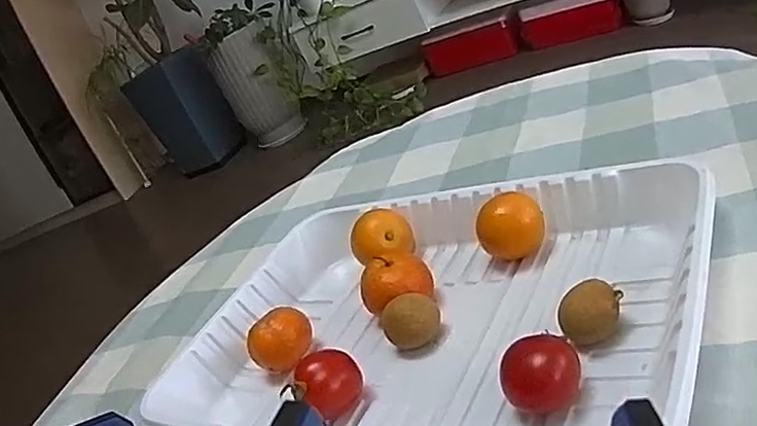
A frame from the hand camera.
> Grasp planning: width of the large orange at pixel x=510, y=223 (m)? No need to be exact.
~0.04 metres
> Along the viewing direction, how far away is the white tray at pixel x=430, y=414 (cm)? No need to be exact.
~27 centimetres
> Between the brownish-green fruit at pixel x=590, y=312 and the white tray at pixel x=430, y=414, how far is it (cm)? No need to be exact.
~8 centimetres
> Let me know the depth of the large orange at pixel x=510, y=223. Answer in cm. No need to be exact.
~33 centimetres
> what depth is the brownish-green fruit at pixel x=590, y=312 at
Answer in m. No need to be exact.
~0.25 metres
